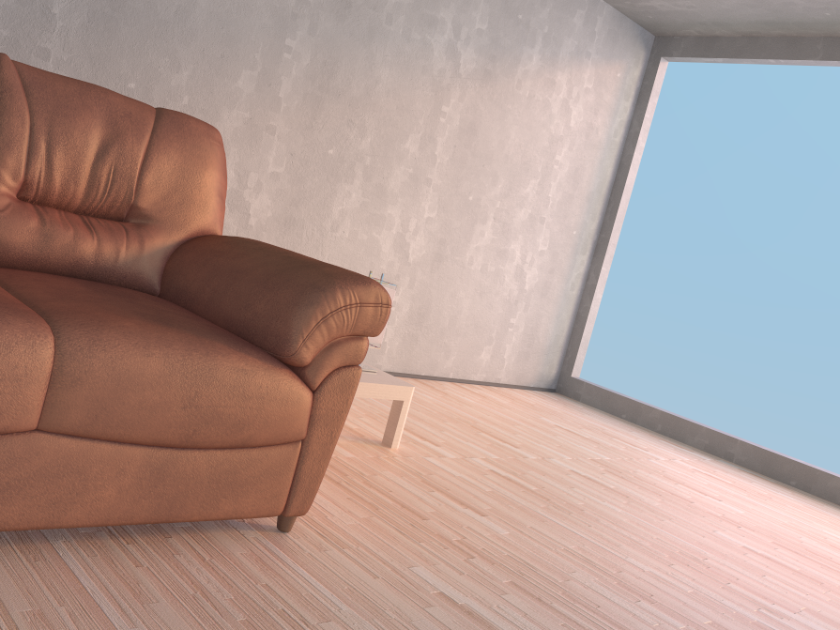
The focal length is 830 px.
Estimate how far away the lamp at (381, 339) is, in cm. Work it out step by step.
Endpoints: (384, 272), (364, 370)
Actual size: about 38.1 cm
Apparent size = sqrt((384 - 364)^2 + (370 - 272)^2) = 100 px
Distance from the camera = focal length * actual size / apparent size = 830 * 38.1 / 100 = 316.2 cm
